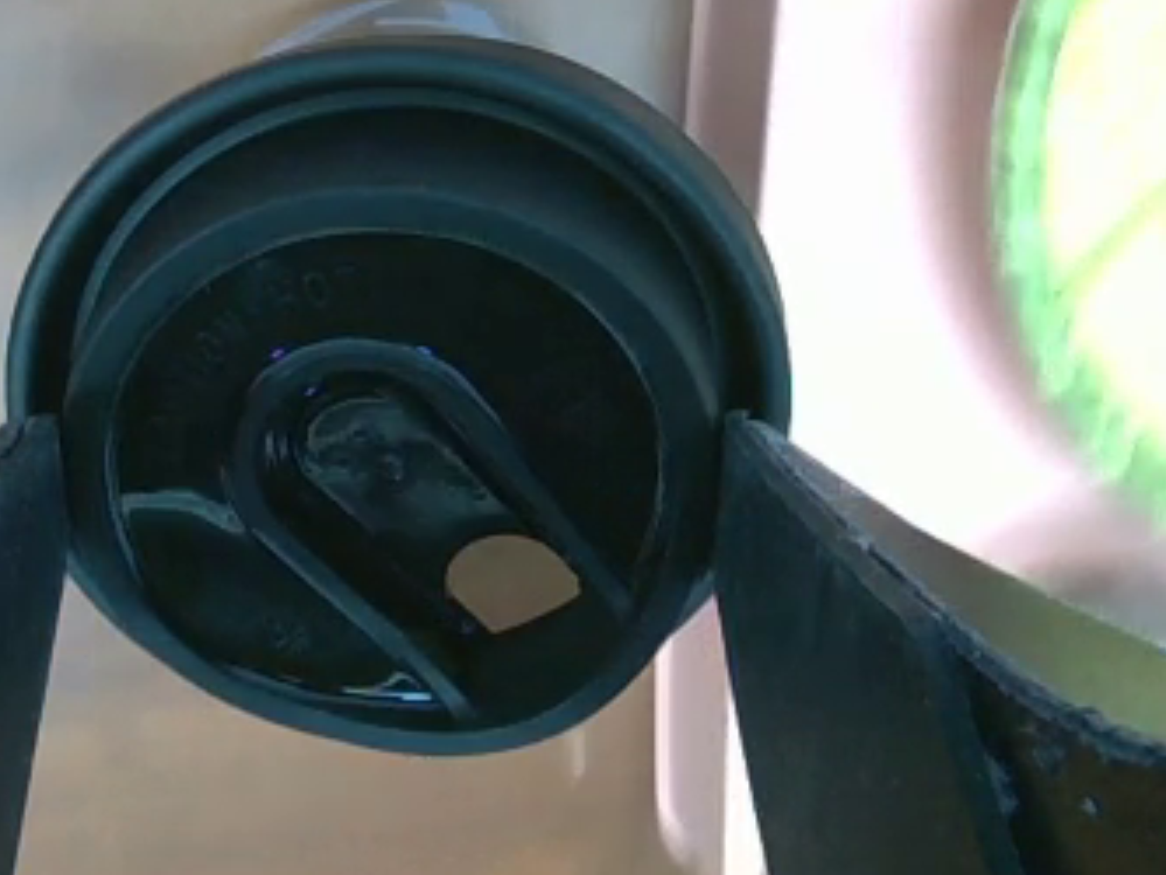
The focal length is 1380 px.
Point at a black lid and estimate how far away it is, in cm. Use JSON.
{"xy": [386, 306], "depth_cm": 14.6}
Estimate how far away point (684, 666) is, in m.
0.286
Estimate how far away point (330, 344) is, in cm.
14.5
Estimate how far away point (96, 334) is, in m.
0.143
